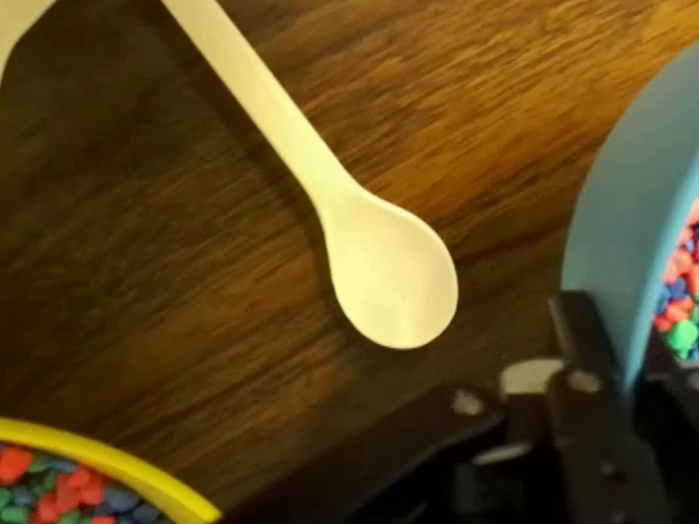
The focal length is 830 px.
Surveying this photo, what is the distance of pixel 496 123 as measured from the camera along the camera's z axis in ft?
0.85

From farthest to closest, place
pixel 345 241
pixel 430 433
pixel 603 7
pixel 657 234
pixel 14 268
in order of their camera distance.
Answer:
1. pixel 603 7
2. pixel 345 241
3. pixel 14 268
4. pixel 657 234
5. pixel 430 433

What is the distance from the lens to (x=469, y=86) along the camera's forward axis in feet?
0.83

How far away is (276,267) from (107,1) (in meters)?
0.08

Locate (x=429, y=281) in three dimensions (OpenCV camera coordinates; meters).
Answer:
(0.025, 0.006, 0.255)

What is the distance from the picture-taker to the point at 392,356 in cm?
26.5

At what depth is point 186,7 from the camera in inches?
8.41

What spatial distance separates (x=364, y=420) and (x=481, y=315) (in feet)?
0.17

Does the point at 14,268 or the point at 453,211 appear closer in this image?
the point at 14,268

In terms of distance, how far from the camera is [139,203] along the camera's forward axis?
8.96 inches

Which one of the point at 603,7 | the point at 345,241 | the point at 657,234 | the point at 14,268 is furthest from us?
the point at 603,7

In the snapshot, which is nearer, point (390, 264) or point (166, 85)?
point (166, 85)

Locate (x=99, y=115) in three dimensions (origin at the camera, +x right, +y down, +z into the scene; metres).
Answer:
(-0.063, -0.037, 0.220)

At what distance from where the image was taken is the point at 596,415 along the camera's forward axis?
11.3 cm

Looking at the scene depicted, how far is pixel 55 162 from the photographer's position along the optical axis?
0.717 ft

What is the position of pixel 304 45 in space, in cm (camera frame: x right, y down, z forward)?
(-1.2, -6.0, 23.4)

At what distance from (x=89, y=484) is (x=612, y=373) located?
0.12 m

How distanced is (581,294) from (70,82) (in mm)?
138

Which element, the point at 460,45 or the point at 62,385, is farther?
the point at 460,45

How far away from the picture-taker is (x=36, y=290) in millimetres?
223

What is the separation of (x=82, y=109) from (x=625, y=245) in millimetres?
141

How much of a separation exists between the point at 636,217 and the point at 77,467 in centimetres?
13.0

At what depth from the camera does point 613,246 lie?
0.502 feet
